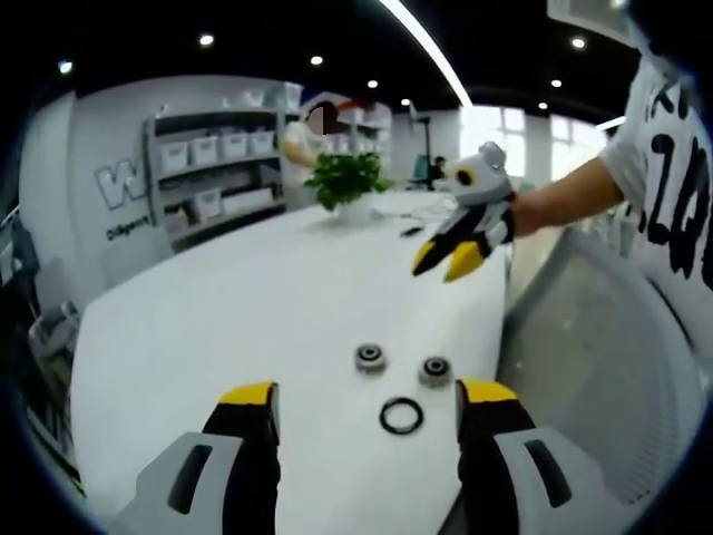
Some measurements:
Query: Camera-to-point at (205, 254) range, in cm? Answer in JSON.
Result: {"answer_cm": 79.6}
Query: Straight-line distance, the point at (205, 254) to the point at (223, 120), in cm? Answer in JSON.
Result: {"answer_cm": 196.2}
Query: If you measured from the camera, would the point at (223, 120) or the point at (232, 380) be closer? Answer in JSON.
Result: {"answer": "point at (232, 380)"}
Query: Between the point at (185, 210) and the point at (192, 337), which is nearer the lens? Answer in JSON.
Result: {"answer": "point at (192, 337)"}
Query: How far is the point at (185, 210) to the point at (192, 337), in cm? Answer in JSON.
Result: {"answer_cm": 223.8}
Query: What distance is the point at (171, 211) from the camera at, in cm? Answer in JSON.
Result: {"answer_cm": 180.1}
